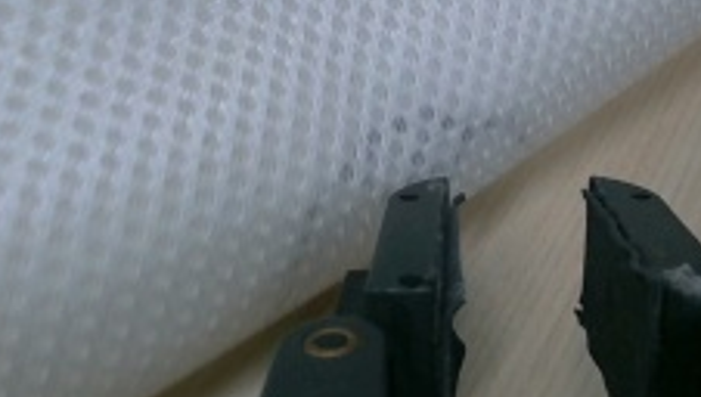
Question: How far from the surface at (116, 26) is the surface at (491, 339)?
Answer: Straight line: 81 mm.

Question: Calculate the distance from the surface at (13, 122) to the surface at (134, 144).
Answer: Approximately 13 mm.

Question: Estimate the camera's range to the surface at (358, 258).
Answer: 109 mm or so.

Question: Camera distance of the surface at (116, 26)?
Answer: Close to 91 mm.

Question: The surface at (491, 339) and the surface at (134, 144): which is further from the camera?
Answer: The surface at (491, 339) lies farther out.

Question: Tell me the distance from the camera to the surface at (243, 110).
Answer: About 94 mm.

